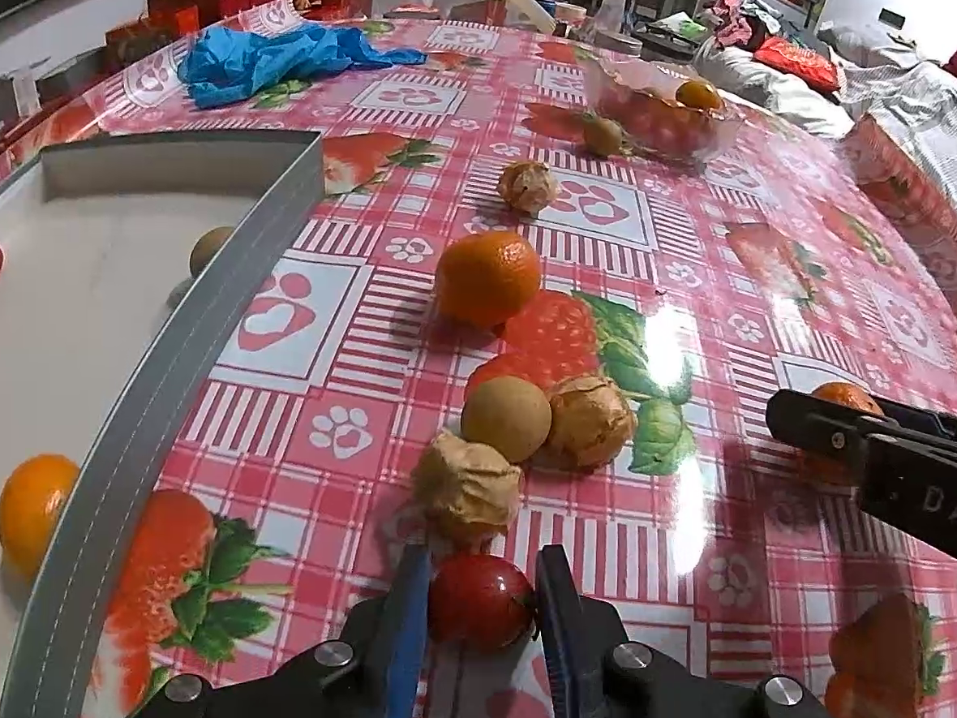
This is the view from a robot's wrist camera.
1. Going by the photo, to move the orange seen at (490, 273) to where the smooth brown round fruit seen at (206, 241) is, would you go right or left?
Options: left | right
left
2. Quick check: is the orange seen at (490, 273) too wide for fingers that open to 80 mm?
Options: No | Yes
No
